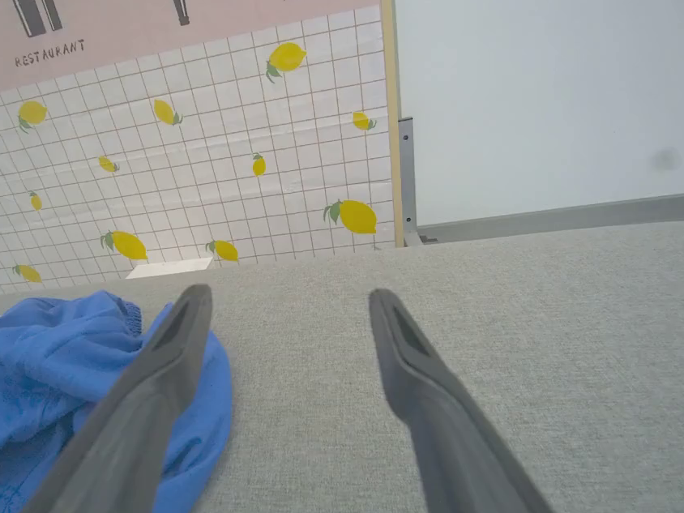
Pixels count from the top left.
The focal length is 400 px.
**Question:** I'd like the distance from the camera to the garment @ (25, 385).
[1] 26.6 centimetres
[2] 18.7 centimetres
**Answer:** 2

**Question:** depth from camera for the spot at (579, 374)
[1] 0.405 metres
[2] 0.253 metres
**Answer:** 2

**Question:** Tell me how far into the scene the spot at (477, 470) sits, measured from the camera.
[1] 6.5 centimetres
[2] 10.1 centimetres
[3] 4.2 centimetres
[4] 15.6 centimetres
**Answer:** 1

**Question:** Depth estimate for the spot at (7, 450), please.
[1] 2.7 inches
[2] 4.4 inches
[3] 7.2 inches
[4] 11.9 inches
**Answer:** 3

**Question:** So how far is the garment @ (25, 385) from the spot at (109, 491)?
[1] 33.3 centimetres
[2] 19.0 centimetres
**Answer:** 2

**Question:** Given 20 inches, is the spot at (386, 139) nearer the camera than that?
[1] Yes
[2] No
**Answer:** 2

